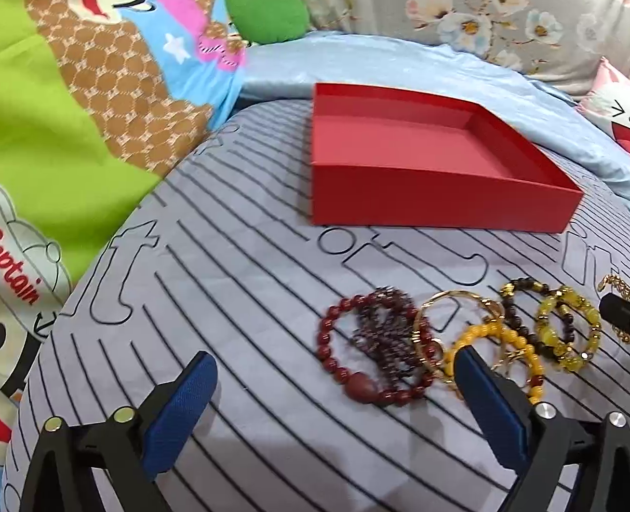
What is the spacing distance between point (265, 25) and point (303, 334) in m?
0.997

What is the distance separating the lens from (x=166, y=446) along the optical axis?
0.219 feet

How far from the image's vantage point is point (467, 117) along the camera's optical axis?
352 mm

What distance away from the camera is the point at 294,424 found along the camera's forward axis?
0.390 feet

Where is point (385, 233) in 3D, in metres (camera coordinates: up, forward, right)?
(0.016, 0.207, 0.050)

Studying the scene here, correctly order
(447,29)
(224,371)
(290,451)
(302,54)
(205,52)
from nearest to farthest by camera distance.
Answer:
(290,451) → (224,371) → (205,52) → (302,54) → (447,29)

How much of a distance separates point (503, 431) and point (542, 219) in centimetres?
20.6

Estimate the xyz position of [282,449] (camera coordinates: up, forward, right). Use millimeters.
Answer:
(-85, 111, -16)

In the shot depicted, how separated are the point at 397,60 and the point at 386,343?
0.726 m

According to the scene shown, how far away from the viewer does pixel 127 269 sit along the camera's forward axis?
0.584 ft

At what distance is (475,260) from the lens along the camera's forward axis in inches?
7.44

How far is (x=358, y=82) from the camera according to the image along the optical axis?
39.0 cm

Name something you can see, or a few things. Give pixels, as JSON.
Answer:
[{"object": "dark red bead bracelet", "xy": [371, 346]}]

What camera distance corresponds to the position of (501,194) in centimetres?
18.0

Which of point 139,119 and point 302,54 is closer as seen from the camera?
point 139,119

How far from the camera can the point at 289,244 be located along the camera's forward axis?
0.198m

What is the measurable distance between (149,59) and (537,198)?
18.38 inches

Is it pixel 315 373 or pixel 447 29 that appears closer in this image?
pixel 315 373
